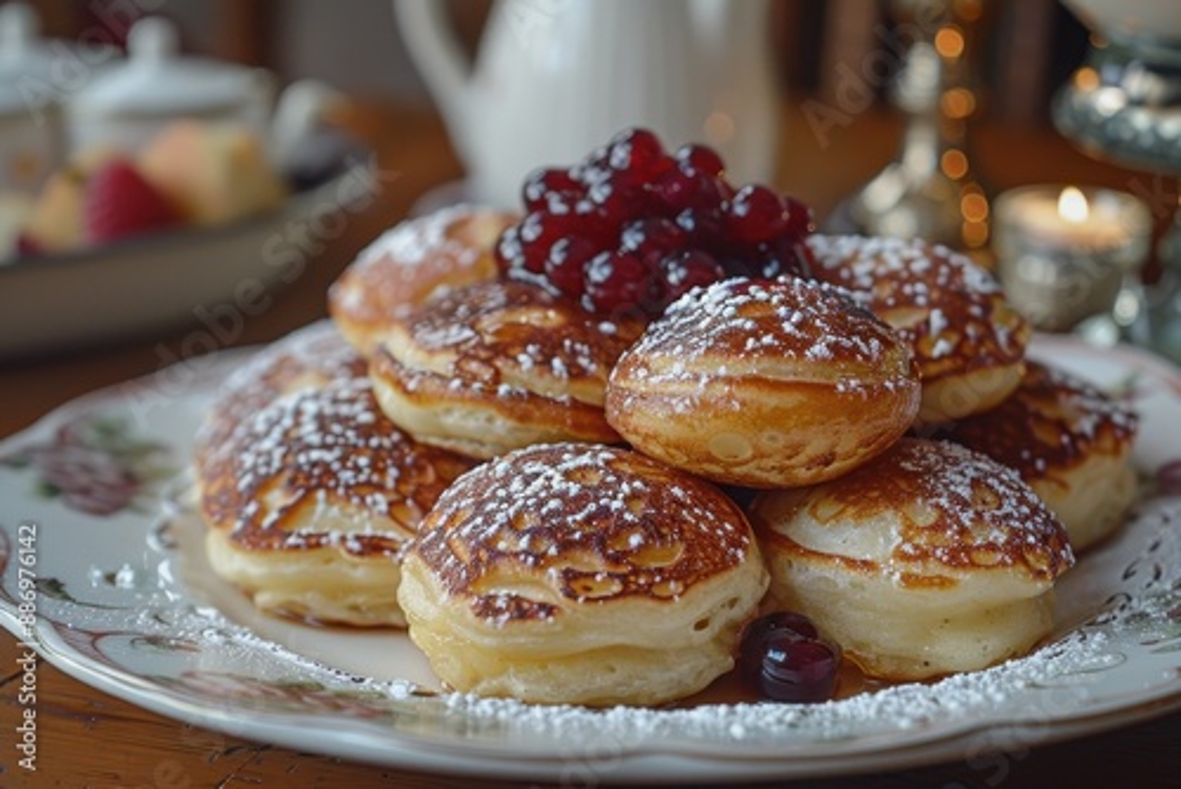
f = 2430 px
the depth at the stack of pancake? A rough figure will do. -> roughly 534 millimetres
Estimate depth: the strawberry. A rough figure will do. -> roughly 775 millimetres
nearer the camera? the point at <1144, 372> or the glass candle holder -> the point at <1144, 372>
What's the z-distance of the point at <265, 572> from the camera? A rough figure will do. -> roughly 561 millimetres
